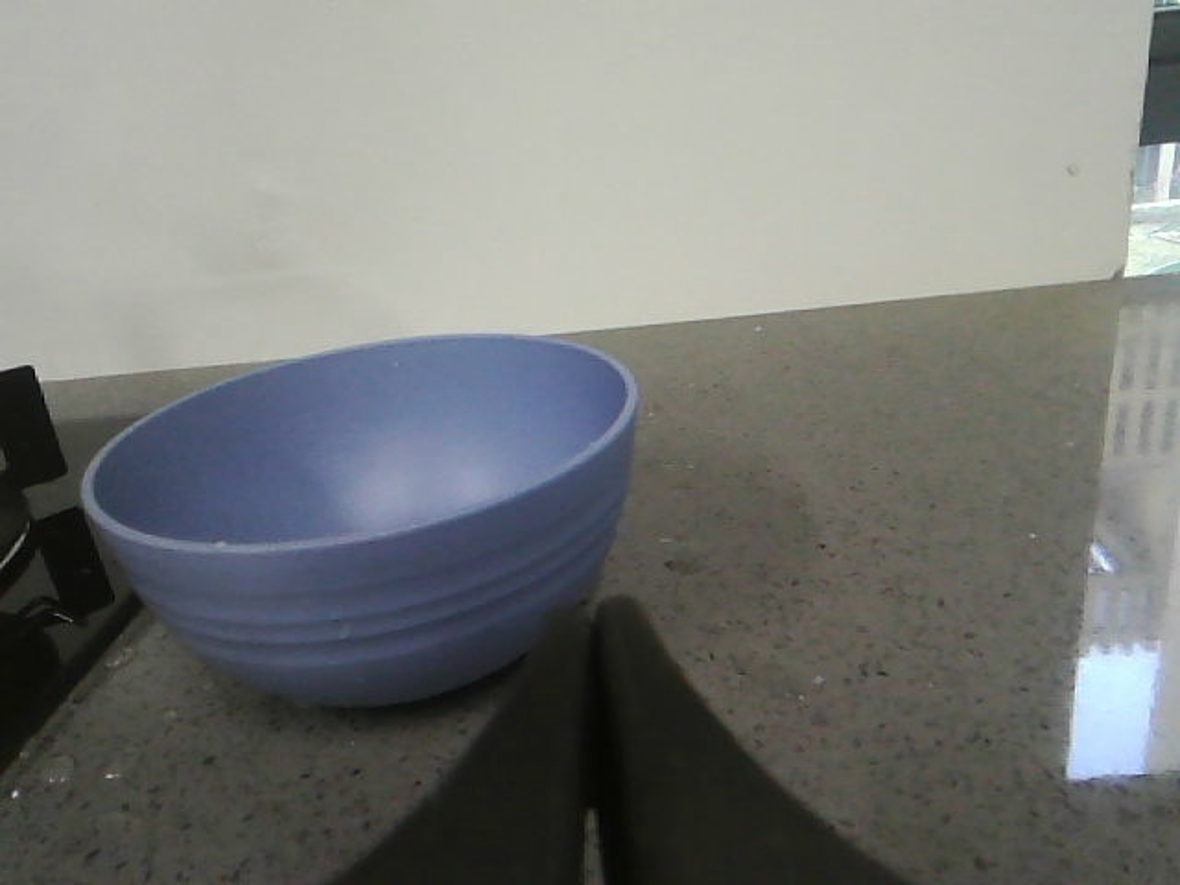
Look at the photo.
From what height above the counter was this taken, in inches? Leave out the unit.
6.4

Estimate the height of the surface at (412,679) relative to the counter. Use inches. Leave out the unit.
0.8

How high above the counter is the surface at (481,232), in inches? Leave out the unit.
2.4

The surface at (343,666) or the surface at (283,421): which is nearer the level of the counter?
surface at (343,666)

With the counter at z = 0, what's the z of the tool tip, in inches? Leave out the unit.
3.5

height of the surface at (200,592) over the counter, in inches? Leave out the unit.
2.4

